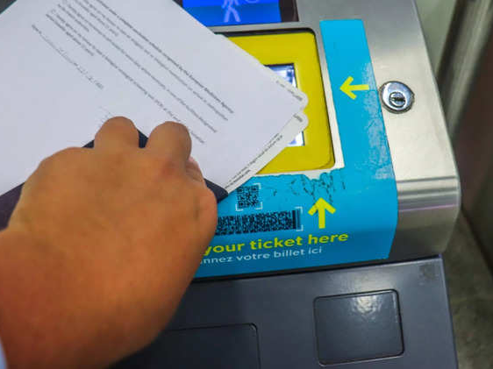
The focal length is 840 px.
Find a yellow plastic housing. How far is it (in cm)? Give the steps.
Position in the image: (308, 84)
Endpoints: (282, 33), (315, 168)
Span in pixels = sqrt((315 - 282)^2 + (168 - 33)^2) = 139 px
Physical span ≈ 12.6 cm
Distance = focal length * physical span / span in pixels = 840 * 12.6 / 139 = 76.1 cm
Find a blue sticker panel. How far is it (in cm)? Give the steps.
Position in the image: (324, 200)
Endpoints: (269, 270), (362, 24)
Span in pixels = sqrt((362 - 269)^2 + (270 - 24)^2) = 263 px
Physical span ≈ 22.4 cm
Distance = focal length * physical span / span in pixels = 840 * 22.4 / 263 = 71.5 cm
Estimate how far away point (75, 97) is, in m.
0.73
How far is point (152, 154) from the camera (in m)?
0.62
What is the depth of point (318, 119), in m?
0.74
